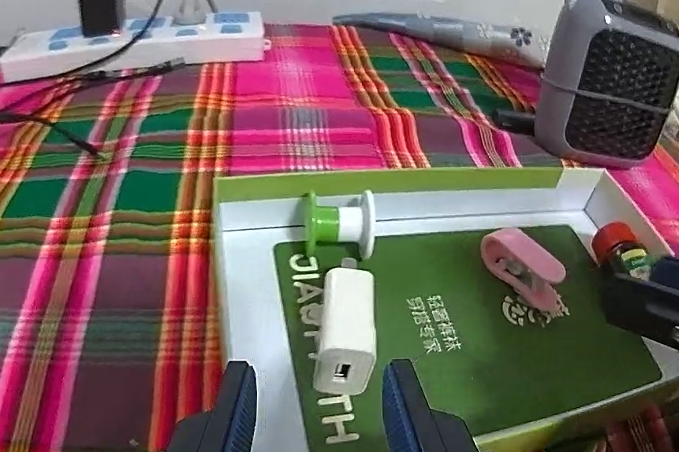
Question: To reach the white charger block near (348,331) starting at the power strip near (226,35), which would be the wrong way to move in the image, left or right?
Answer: Left.

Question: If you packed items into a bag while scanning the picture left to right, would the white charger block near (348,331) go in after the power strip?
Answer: Yes.

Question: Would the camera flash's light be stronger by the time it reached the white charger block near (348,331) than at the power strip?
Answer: Yes.

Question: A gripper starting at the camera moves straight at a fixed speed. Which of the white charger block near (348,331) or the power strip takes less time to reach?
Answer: The white charger block.

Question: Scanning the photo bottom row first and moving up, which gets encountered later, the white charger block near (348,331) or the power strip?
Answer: The power strip.

